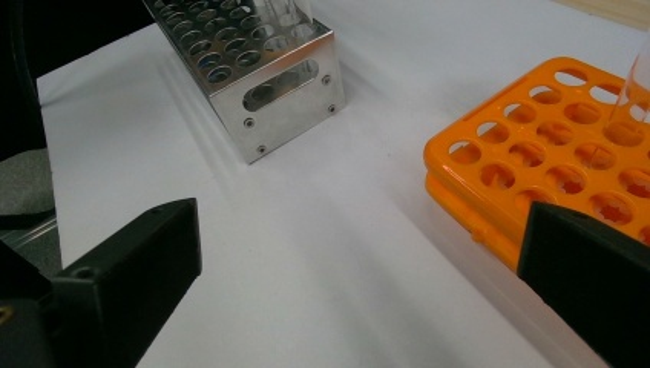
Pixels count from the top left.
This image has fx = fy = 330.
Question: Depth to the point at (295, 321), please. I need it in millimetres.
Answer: about 202 millimetres

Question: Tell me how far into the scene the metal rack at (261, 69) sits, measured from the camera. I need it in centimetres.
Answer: about 23.1 centimetres

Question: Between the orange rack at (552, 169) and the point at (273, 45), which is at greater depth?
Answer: the point at (273, 45)

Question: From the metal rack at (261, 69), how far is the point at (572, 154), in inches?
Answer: about 7.7 inches

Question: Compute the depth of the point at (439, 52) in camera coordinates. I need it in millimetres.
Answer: about 318 millimetres

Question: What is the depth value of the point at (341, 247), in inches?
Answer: about 8.8 inches

